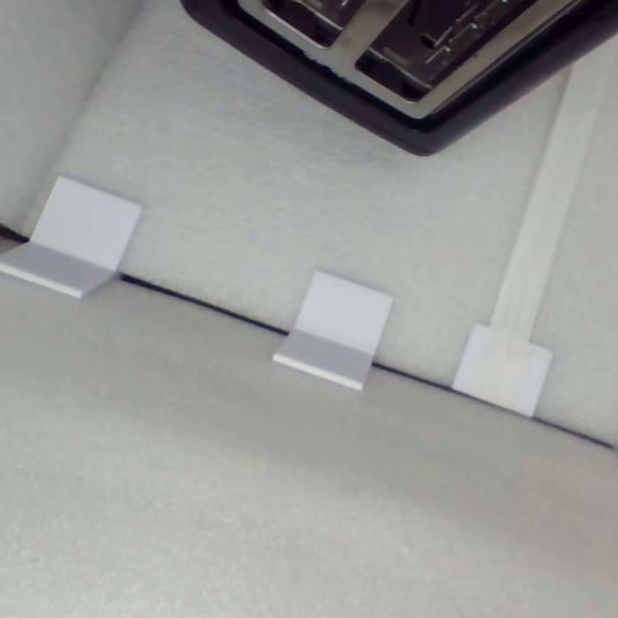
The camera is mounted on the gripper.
To fit around the white block at pixel (327, 349), the fingers should spread 0.075 m.
In camera coordinates, the white block at pixel (327, 349) has a depth of 0.561 m.
